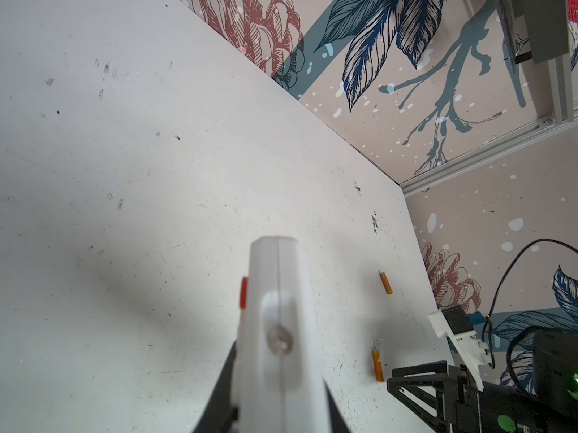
| the spot at pixel column 412, row 26 depth from viewpoint | 50 cm |
| the spot at pixel column 539, row 105 distance from lens | 69 cm |
| the spot at pixel column 65, row 164 depth (from camera) | 20 cm |
| the spot at pixel column 421, row 213 range from camera | 90 cm |
| the spot at pixel column 266, row 62-the spot at pixel column 104, row 299 closer to camera | the spot at pixel column 104, row 299 |
| distance from camera to the spot at pixel column 86, row 261 | 19 cm |
